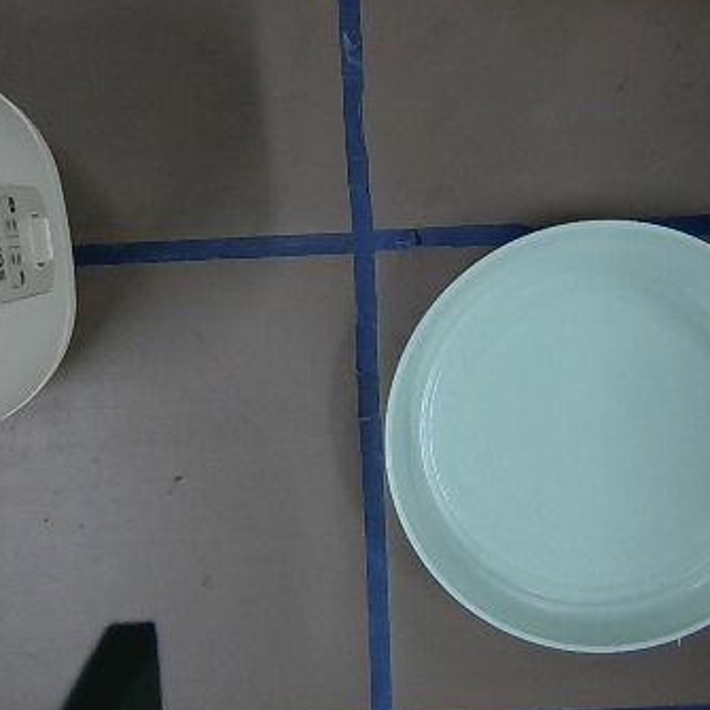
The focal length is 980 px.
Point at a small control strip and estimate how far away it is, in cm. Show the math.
Location: (20, 238)
Endpoints: (15, 185), (24, 297)
Size in pixels = √((24 - 15)² + (297 - 185)²) = 112 px
Actual size ≈ 4.3 cm
Distance = focal length · actual size / size in pixels = 980 · 4.3 / 112 = 37.6 cm
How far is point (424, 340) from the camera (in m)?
0.45
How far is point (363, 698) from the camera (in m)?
0.48
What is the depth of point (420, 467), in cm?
45.6
